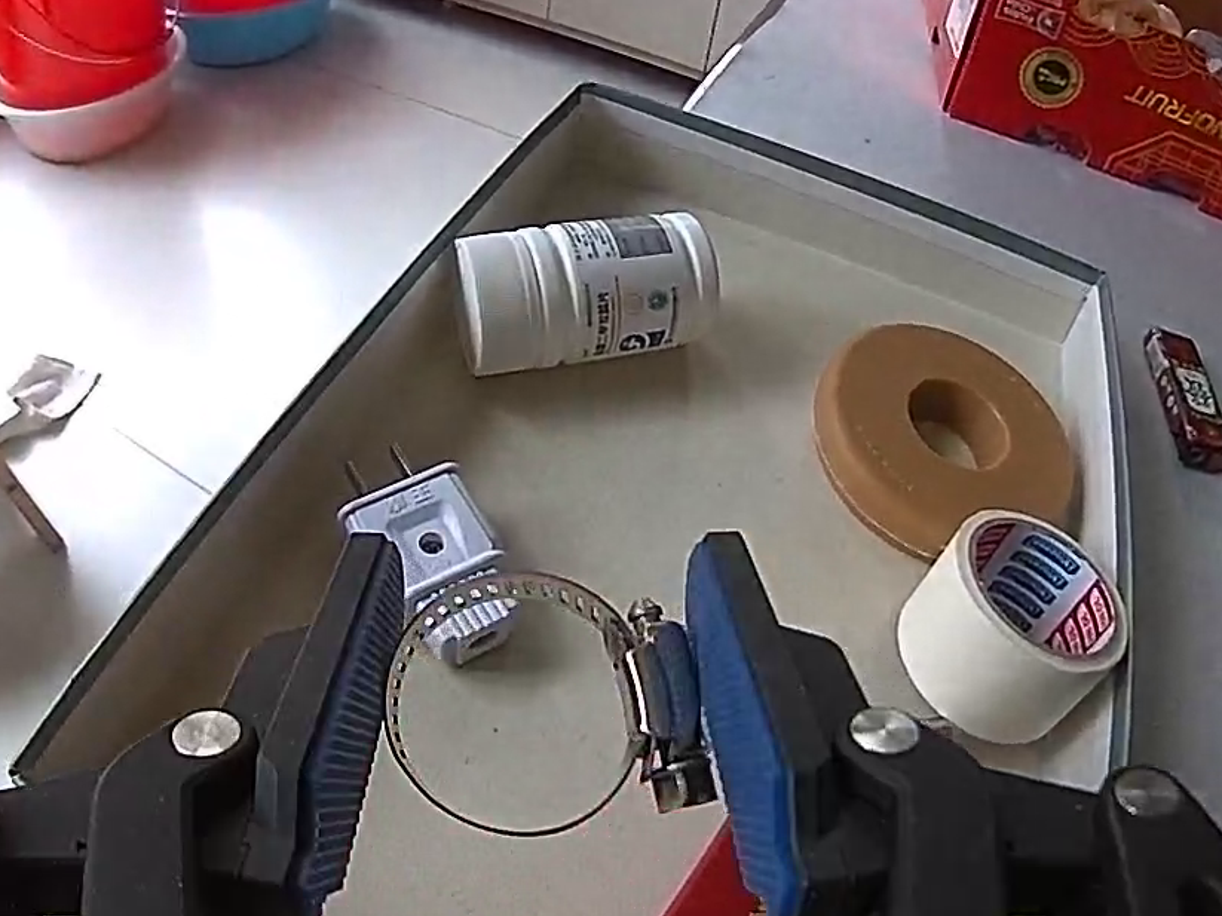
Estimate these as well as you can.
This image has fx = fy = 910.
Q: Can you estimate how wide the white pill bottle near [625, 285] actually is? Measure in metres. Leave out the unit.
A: 0.037
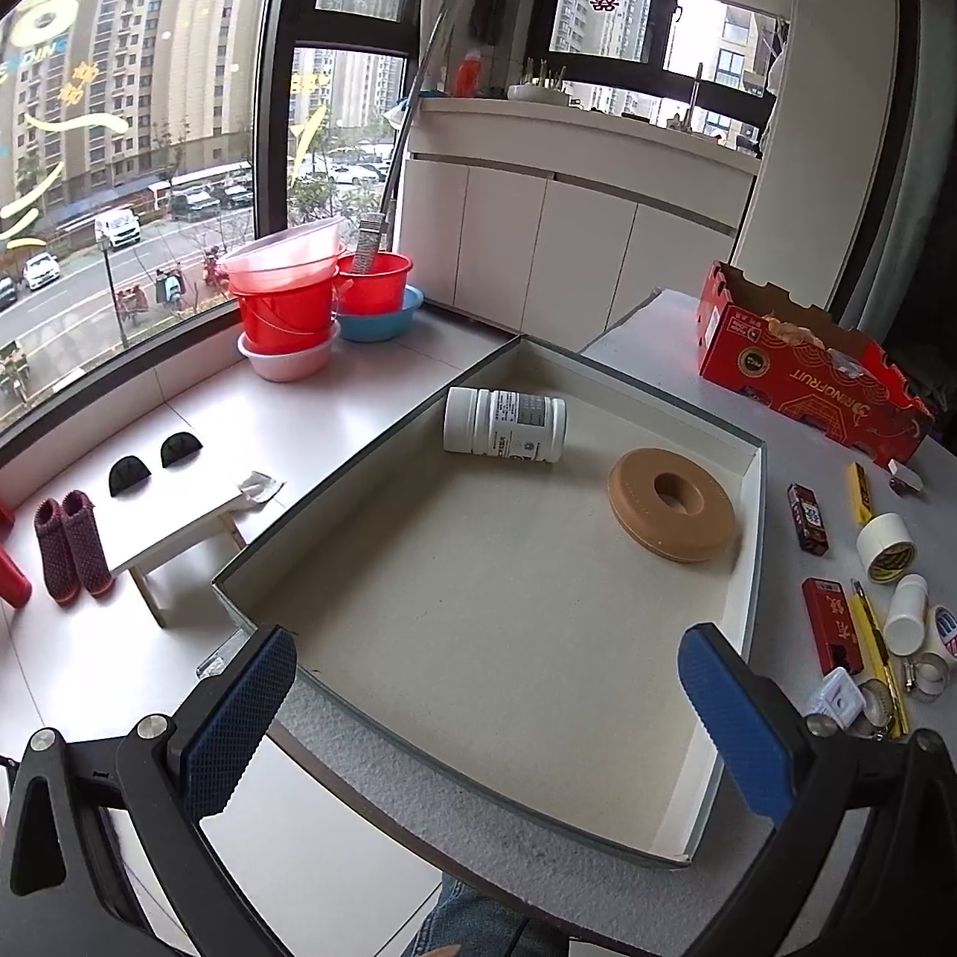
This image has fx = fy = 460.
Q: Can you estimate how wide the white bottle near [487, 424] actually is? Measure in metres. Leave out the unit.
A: 0.037
